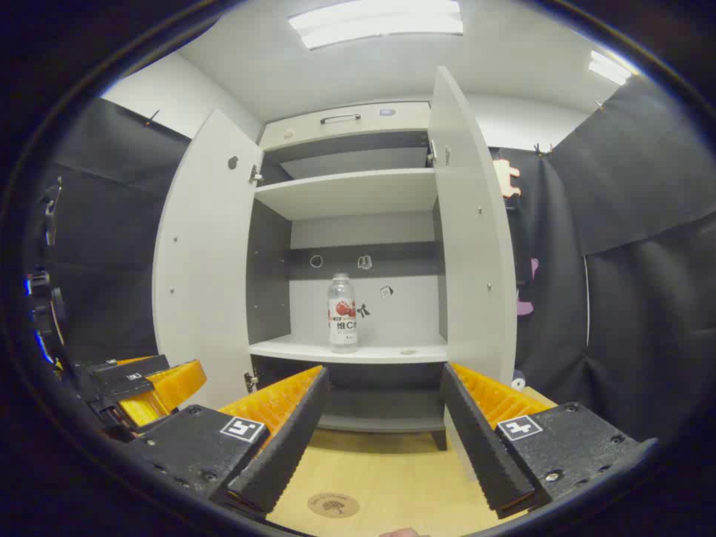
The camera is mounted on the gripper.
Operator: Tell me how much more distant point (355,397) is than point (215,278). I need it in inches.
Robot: About 8.9 inches
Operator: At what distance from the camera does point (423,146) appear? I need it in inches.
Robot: About 23.0 inches
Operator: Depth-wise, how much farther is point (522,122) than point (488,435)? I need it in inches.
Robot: About 36.7 inches
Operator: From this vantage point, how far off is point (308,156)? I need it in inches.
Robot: About 25.3 inches
